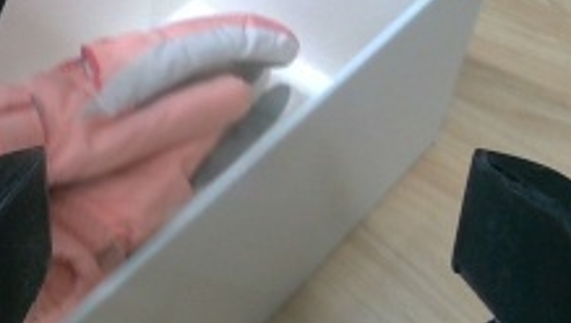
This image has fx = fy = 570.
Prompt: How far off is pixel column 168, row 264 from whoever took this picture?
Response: 16.2 centimetres.

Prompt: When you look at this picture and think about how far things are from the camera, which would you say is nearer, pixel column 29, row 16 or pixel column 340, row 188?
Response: Pixel column 340, row 188.

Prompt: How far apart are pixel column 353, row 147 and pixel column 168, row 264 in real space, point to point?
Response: 10.4 centimetres.

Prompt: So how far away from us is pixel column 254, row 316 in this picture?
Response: 26.2 centimetres.

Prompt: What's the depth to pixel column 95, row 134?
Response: 22.5 centimetres.

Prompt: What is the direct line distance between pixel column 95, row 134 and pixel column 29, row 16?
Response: 13.9 centimetres.

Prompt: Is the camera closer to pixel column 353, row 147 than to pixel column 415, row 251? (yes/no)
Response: Yes.

